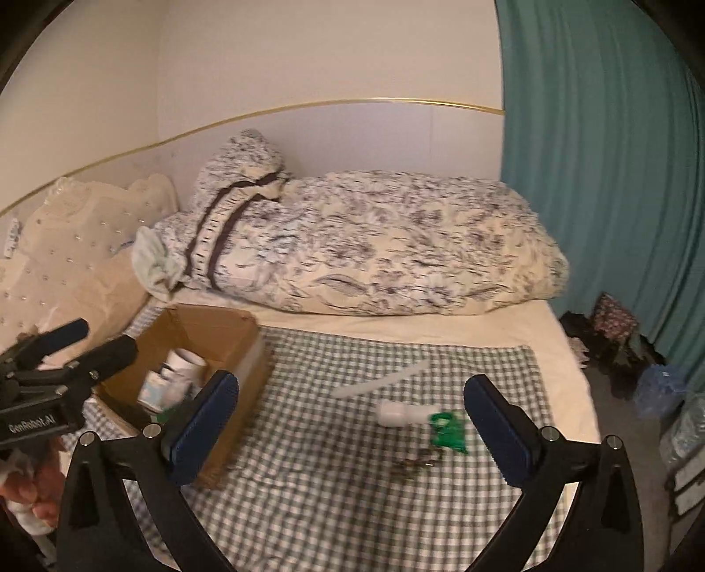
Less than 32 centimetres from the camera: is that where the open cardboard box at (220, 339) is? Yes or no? no
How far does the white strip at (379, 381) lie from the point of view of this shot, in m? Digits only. 0.486
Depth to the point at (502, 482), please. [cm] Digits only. 28.7
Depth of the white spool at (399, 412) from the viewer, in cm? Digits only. 39.5
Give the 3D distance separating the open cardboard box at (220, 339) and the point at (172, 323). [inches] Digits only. 4.7
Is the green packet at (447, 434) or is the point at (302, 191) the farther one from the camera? point at (302, 191)
